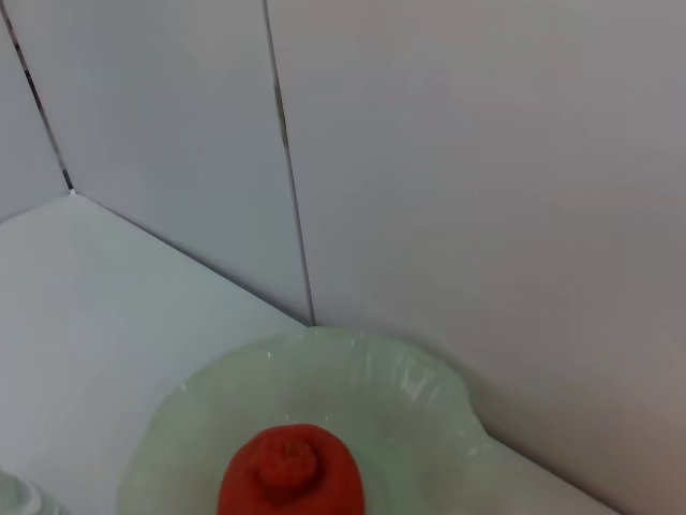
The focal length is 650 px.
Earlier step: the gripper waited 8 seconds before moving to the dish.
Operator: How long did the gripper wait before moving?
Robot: 8 seconds
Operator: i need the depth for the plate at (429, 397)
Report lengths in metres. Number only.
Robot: 0.433
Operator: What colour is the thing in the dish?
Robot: It is red.
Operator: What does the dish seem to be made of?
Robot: Glazed ceramic or plastic
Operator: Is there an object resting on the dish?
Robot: Yes, there is an object on the dish.
